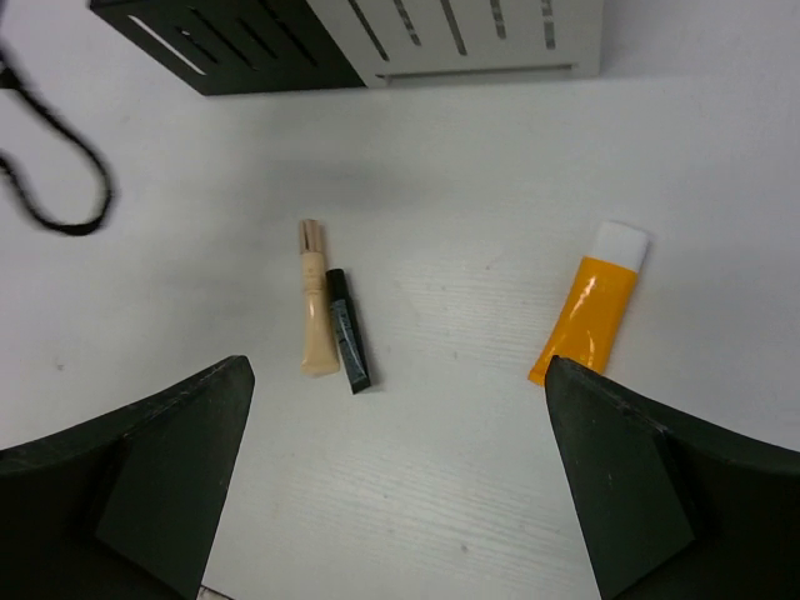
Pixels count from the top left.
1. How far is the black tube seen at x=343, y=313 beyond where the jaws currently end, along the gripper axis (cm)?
About 15.6 cm.
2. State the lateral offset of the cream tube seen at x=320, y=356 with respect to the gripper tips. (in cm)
5.9 cm left, more or less.
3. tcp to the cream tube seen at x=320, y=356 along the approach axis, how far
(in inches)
5.3 in forward.
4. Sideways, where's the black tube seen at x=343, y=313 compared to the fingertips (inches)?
1.6 in left, approximately.
